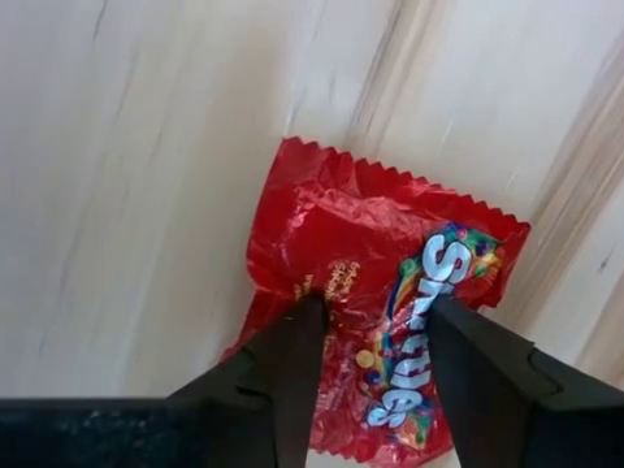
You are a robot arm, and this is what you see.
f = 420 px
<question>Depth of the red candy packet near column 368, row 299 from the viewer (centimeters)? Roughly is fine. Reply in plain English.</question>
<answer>Looking through the camera, the red candy packet near column 368, row 299 is about 9 cm away.</answer>
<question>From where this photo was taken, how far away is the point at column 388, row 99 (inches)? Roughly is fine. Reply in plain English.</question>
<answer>The point at column 388, row 99 sits 3 in from the camera.</answer>
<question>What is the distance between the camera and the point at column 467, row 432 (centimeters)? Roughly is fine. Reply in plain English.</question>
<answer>Looking through the camera, the point at column 467, row 432 is about 8 cm away.</answer>
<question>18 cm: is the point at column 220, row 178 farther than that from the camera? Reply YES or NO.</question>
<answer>NO</answer>
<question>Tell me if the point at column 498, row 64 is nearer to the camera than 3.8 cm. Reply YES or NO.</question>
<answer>NO</answer>
